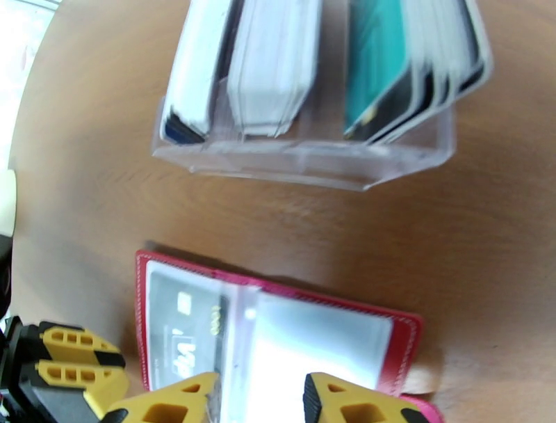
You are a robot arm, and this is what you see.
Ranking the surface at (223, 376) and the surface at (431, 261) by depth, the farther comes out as the surface at (223, 376).
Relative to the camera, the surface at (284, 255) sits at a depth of 13.5 cm.
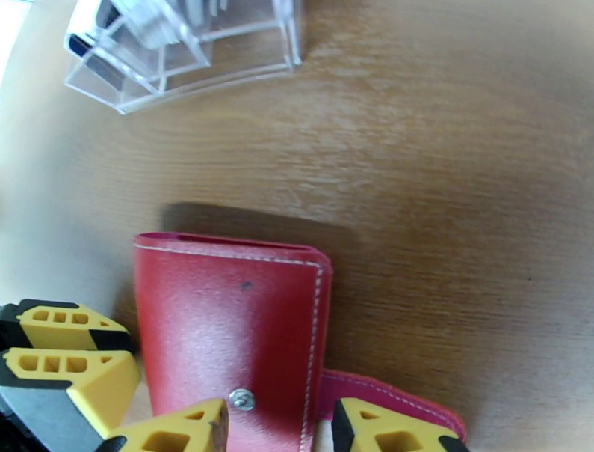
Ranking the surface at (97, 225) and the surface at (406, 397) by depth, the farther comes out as the surface at (97, 225).
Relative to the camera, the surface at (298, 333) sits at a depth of 9.0 cm.
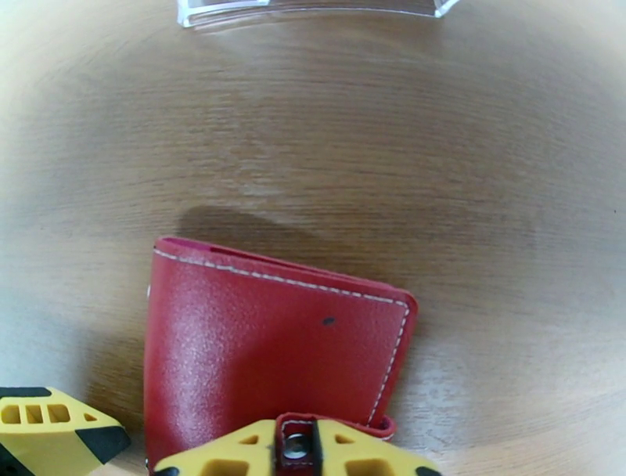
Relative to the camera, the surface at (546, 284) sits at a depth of 9.2 cm.
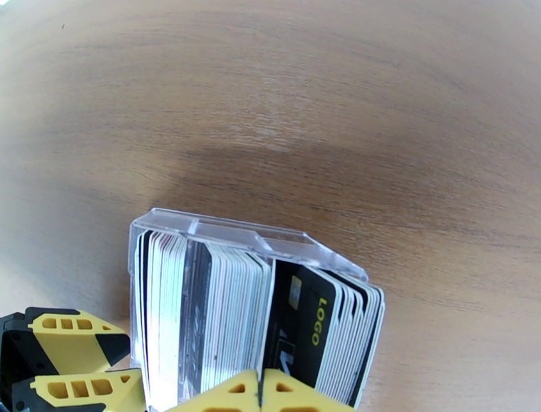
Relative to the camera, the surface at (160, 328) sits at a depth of 10.9 cm.
